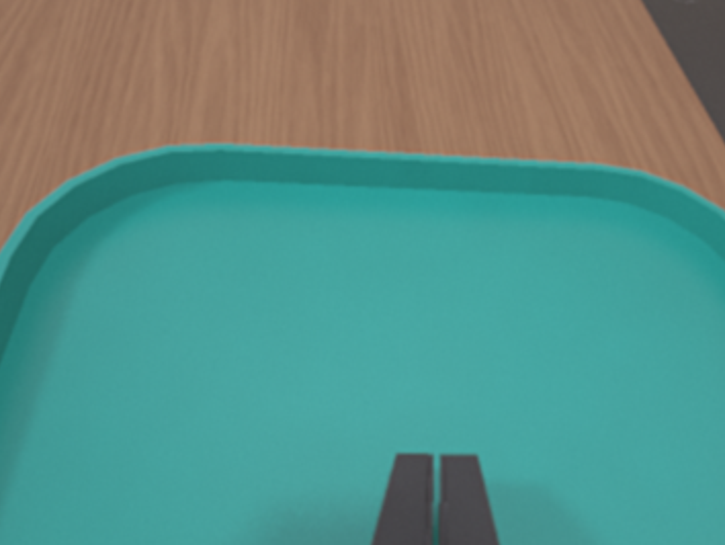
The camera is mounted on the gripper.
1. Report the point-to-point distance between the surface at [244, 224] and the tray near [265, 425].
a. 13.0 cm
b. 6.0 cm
b
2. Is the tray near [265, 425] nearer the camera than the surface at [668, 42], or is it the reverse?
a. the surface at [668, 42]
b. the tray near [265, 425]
b
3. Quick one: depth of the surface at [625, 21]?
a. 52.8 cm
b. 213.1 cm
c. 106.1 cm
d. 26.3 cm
d
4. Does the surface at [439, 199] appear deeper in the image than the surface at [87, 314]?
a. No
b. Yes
b
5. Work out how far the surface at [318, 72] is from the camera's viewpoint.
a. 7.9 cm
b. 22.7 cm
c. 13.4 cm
b
